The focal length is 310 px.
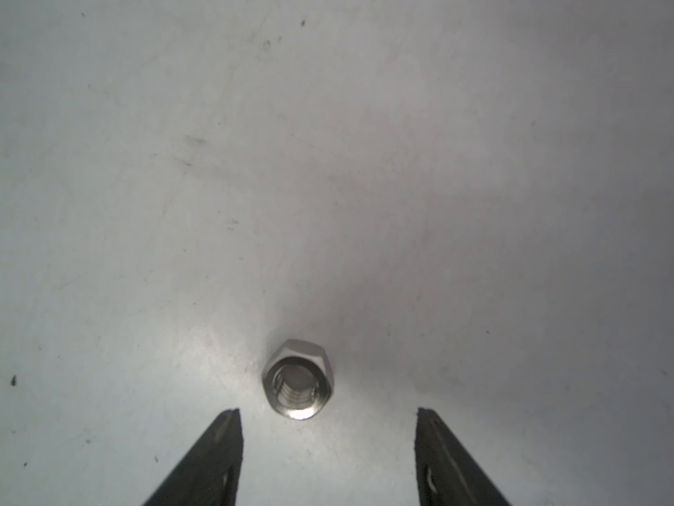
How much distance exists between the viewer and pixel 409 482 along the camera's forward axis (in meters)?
0.111

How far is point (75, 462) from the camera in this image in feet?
0.381

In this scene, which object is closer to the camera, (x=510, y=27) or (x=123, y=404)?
(x=510, y=27)

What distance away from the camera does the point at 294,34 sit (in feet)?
0.303

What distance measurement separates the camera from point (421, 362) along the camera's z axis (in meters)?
0.105

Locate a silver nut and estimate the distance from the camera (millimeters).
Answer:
[297,381], 105 millimeters

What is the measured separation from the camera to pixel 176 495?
0.062 m

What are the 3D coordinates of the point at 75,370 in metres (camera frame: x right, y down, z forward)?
(-0.095, 0.040, 0.111)

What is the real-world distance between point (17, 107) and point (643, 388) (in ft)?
0.730

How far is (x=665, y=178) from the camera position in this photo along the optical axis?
0.309ft

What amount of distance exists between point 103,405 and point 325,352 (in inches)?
3.33

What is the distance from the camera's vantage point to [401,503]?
0.113m

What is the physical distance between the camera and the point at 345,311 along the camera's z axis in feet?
0.340

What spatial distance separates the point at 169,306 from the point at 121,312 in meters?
0.018

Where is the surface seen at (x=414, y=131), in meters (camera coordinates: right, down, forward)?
(0.024, -0.035, 0.095)

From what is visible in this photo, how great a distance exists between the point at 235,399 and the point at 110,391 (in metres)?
0.046
